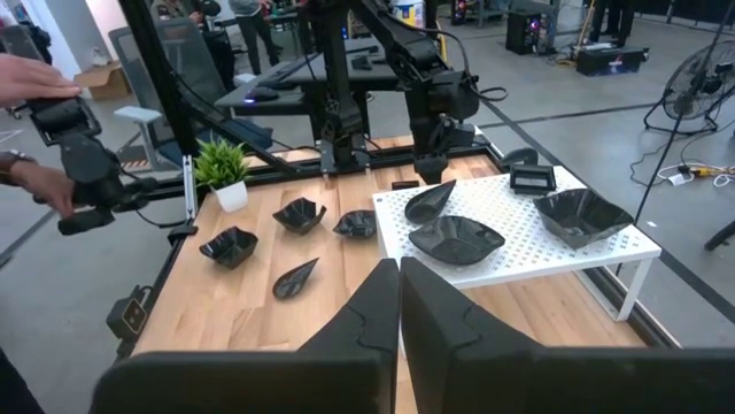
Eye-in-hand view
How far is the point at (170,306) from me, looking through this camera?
Around 62.2 cm
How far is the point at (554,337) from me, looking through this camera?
Around 50.3 cm
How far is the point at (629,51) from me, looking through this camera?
Around 372.0 cm
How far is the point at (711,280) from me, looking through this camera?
Around 156.4 cm
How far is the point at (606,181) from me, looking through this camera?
Around 225.7 cm
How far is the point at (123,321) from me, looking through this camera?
Around 54.3 cm
